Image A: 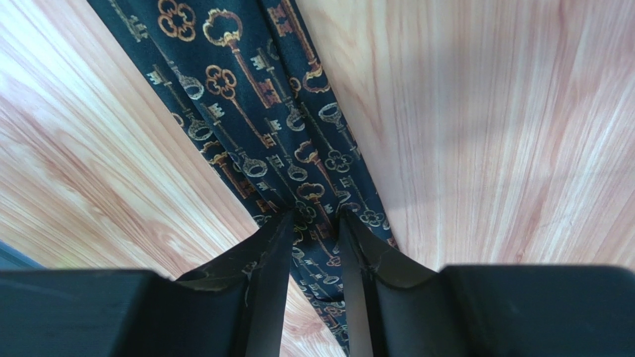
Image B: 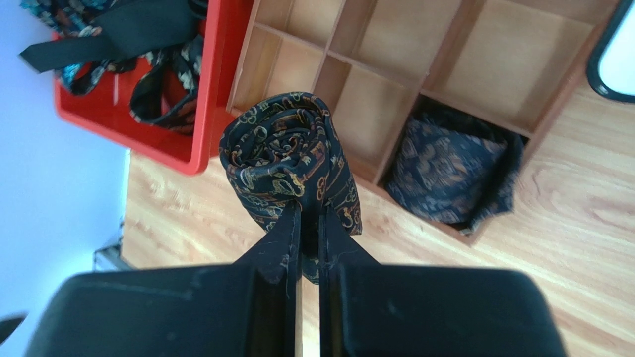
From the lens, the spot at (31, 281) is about 22 in away.
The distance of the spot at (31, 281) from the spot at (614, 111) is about 32 in.
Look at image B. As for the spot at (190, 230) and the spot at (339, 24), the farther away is the spot at (190, 230).
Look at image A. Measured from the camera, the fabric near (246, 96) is 4 in away.
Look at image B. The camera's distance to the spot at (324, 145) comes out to 6 in.
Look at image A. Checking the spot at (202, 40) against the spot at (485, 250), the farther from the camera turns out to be the spot at (485, 250).
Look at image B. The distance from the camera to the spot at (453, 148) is 8 in.
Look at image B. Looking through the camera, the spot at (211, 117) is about 12 in away.
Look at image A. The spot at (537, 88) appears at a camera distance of 4 in.
